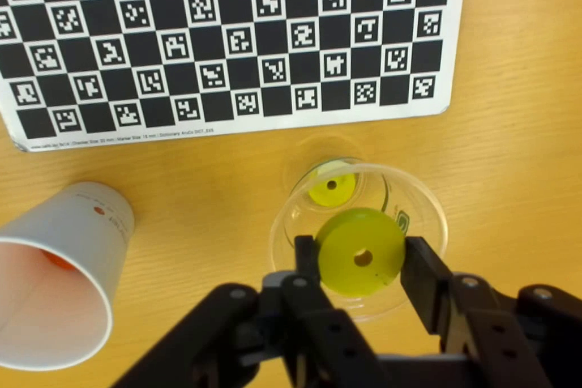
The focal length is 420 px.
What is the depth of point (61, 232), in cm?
22.3
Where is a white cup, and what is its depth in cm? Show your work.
Pixel: (91, 238)
Opposite edges: (11, 221), (85, 360)
Apparent size = sqrt((85 - 11)**2 + (360 - 221)**2) = 157 px
Actual size ~ 8.7 cm
Distance = focal length * actual size / apparent size = 420 * 8.7 / 157 = 23.3 cm
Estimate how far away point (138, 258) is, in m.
0.336
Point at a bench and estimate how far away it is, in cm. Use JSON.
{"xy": [204, 226], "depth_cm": 32.7}
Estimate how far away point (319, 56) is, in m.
0.268
